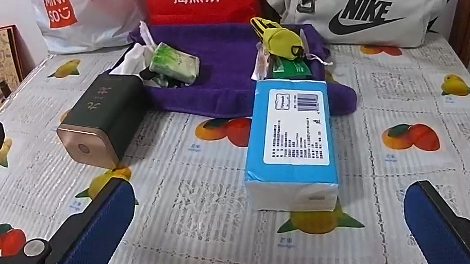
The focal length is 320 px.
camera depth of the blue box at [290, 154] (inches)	12
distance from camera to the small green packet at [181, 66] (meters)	0.47
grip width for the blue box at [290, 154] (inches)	3
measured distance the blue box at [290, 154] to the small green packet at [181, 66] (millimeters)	250
